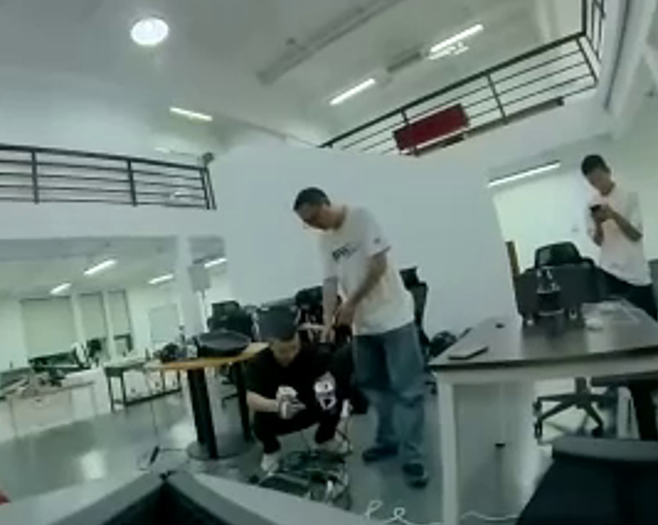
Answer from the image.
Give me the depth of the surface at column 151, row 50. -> 5.60 m, roughly.
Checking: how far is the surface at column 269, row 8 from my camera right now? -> 5.76 m or so.
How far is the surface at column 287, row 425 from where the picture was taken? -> About 2.37 m.
